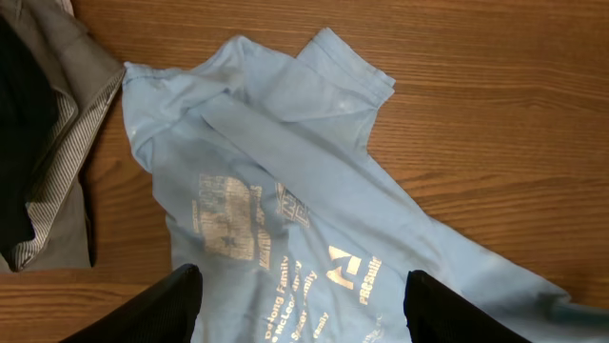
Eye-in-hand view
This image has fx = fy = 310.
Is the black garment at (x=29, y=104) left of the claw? Yes
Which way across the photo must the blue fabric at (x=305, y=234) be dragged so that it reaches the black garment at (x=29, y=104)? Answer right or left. Left
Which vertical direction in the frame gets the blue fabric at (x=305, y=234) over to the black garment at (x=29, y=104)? Up
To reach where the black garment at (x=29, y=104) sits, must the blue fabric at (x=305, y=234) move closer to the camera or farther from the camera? Closer
